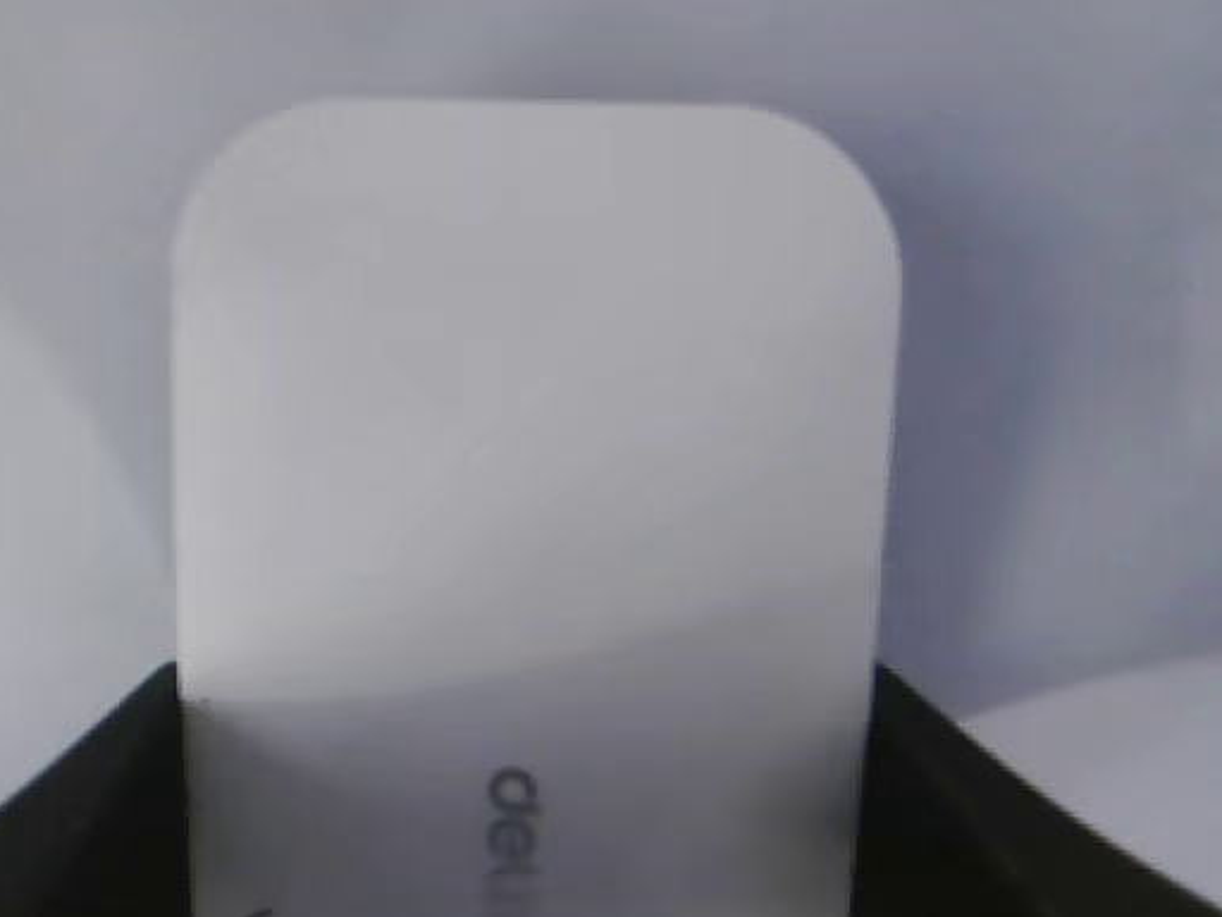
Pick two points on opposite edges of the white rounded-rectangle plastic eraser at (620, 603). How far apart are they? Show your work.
Actual size ≈ 5.9 cm
Endpoints: (180, 601), (875, 605)
Size in pixels = √((875 - 180)² + (605 - 601)²) = 695 px
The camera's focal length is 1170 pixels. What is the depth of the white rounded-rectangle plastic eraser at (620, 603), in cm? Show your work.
Depth = focal length · actual size / size in pixels = 1170 · 5.9 / 695 = 9.9 cm
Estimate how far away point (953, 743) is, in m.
0.097
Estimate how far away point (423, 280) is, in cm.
9.4
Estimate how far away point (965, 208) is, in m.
0.127
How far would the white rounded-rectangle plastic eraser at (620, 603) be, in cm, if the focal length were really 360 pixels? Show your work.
Depth = focal length · actual size / size in pixels = 360 · 5.9 / 695 = 3.1 cm
